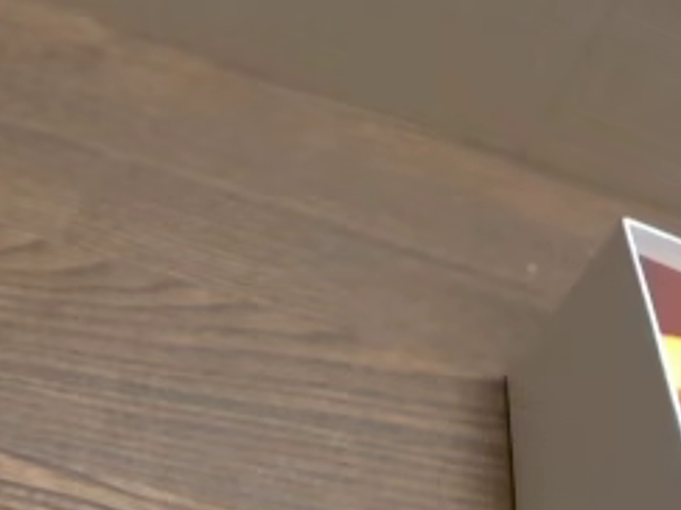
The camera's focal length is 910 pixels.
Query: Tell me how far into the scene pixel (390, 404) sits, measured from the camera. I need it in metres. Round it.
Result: Approximately 0.39m.
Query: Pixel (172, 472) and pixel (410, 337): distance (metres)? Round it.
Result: Approximately 0.16m.
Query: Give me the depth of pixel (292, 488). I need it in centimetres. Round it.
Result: Approximately 33cm.
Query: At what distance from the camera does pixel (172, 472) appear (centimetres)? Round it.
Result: Approximately 31cm.
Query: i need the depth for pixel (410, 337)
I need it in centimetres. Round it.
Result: Approximately 43cm.
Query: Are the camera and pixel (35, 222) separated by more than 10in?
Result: Yep.
